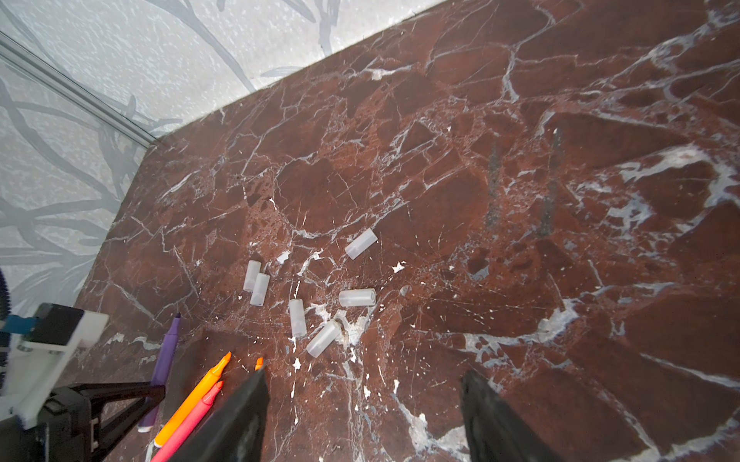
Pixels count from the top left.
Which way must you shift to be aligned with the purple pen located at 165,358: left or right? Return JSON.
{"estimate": "left"}

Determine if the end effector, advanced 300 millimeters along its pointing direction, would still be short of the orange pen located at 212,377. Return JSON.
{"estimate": false}

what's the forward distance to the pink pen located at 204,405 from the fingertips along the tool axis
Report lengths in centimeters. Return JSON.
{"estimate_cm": 11.6}

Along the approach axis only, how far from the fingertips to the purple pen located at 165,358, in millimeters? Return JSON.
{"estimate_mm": 154}

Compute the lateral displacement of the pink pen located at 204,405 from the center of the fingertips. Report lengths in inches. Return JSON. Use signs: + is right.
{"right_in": -7.0}

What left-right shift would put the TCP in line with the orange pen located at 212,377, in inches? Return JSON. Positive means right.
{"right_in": -6.9}

